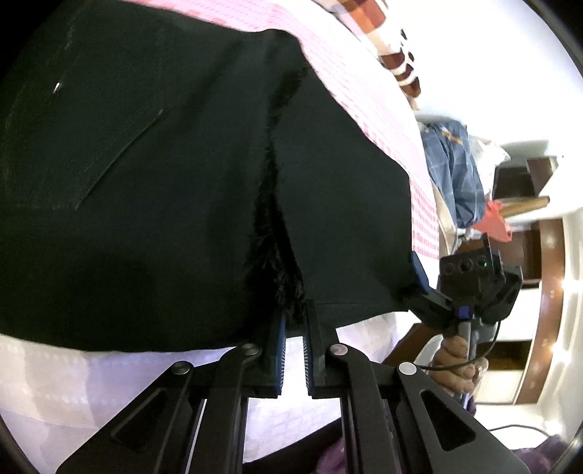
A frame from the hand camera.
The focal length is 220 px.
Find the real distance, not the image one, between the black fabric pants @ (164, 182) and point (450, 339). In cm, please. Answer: Roughly 29.0cm.
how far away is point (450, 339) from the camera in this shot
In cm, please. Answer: Roughly 19.0cm.
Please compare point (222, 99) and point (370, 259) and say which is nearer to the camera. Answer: Point (222, 99).
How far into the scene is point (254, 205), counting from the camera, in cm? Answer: Roughly 12.2cm.
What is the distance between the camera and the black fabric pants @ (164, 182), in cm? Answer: Roughly 8.6cm.
